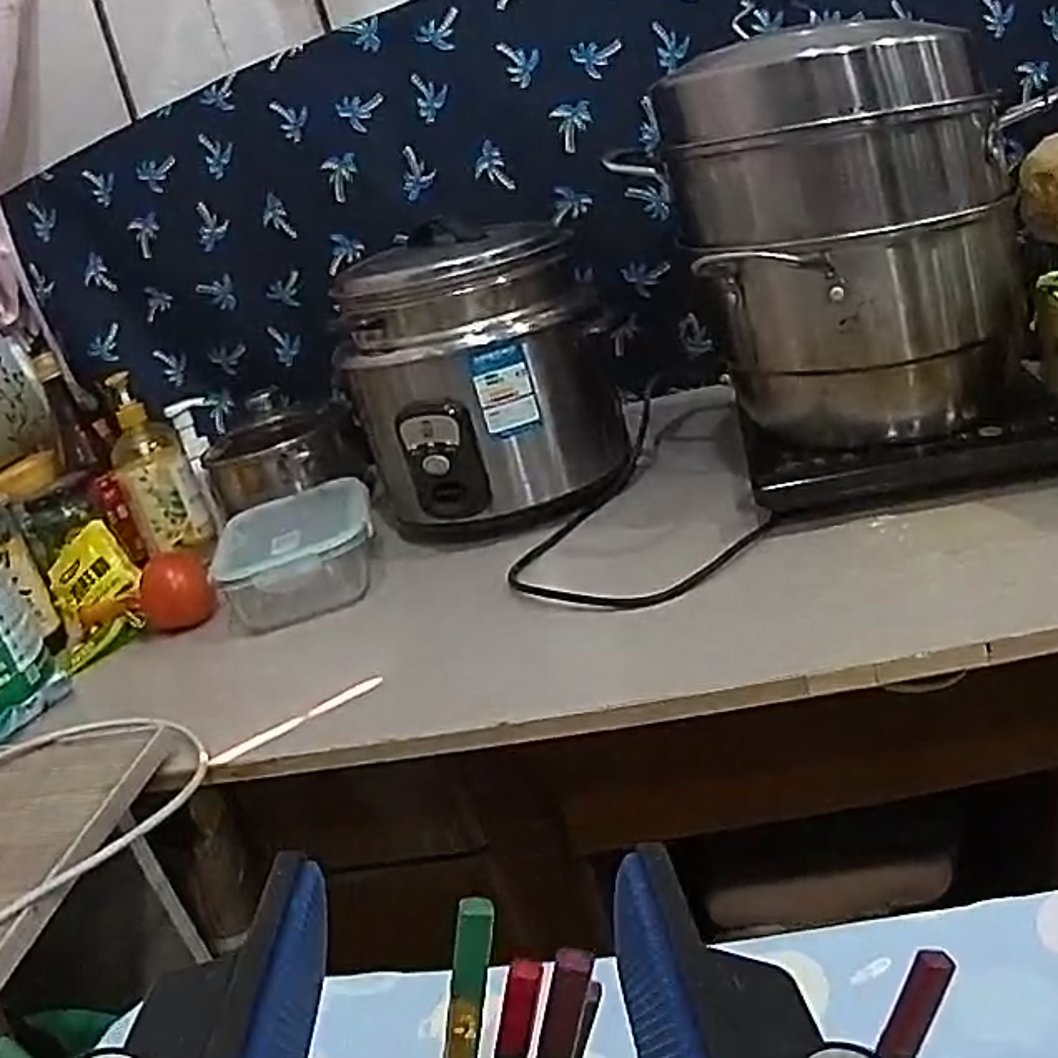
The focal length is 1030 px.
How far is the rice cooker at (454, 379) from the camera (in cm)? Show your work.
True span ≈ 23.1 cm
Endpoints: (354, 405), (603, 343)
Span in pixels = √((603 − 354)² + (405 − 343)²) = 257 px
Depth = focal length × true span ÷ span in pixels = 1030 × 23.1 ÷ 257 = 92.6 cm
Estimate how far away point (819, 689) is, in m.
0.598
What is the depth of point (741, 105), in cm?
67.0
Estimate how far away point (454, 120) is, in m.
1.017
